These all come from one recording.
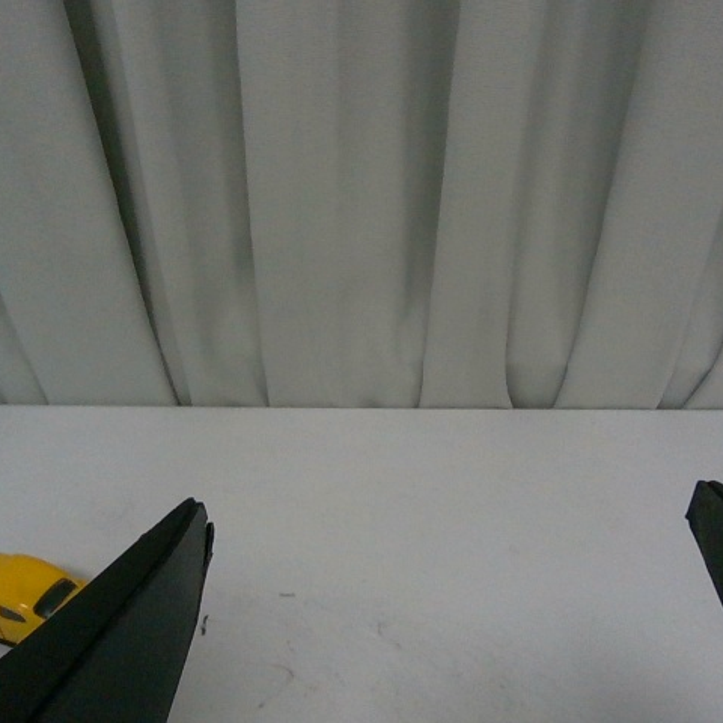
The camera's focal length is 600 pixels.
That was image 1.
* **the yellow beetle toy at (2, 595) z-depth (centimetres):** 35.6
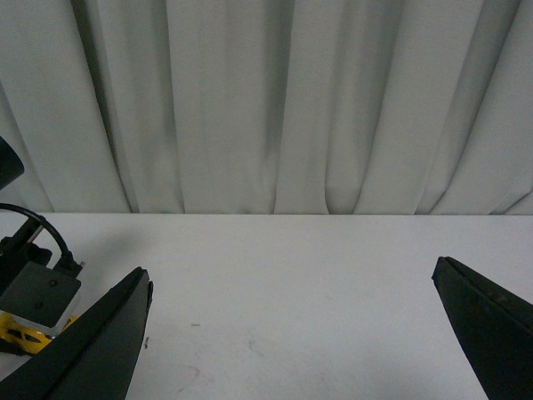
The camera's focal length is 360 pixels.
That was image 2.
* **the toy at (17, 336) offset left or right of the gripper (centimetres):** 24.4 to the left
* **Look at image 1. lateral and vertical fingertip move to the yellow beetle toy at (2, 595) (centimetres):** 23.2 to the left; 22.6 down
